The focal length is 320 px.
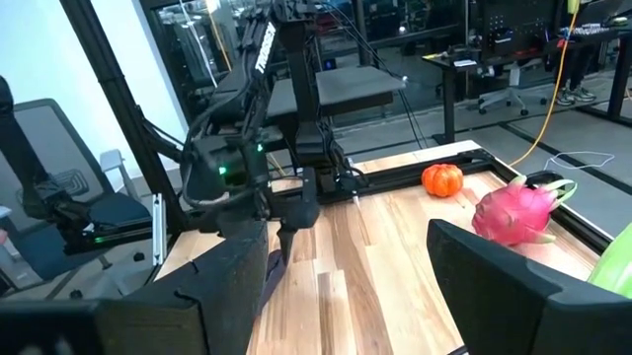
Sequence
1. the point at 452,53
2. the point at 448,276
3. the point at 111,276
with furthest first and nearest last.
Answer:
the point at 452,53
the point at 111,276
the point at 448,276

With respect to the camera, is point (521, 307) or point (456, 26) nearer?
point (521, 307)

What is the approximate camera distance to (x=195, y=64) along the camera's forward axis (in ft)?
11.268

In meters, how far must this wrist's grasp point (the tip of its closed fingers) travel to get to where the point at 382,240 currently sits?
0.482

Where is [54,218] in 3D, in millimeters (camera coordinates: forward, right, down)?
(690, -585, 90)

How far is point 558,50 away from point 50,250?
3.091m

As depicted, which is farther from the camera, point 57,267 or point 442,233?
point 57,267

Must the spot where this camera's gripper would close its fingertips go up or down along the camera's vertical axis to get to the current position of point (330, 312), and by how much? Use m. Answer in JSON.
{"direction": "down", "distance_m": 0.174}

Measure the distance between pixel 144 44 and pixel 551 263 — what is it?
145.06 inches

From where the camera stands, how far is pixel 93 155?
1756mm

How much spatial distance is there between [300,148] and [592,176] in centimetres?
228.4

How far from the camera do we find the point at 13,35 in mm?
2142

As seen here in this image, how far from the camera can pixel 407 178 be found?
72.7cm

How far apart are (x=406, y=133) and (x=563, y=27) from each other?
151.0 centimetres

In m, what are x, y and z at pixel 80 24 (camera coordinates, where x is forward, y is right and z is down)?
(0.542, -0.415, -0.263)

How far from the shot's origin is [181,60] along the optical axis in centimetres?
340.2

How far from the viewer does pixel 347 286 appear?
49.1 centimetres

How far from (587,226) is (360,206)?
0.380 metres

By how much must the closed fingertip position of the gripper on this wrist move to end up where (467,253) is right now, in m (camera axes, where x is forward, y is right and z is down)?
(-0.029, 0.026, 0.001)

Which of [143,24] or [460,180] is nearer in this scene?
[460,180]

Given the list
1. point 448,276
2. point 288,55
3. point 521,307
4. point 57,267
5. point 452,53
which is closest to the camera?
point 521,307

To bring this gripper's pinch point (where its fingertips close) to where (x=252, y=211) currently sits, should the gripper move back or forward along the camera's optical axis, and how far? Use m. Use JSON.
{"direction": "forward", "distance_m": 0.296}

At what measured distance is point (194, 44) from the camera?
10.985 ft

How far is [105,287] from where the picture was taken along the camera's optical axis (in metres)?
1.725

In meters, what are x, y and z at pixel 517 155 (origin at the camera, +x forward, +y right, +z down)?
(2.489, 1.536, -0.173)

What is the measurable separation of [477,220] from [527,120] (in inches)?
123.10

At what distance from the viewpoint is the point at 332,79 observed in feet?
4.412
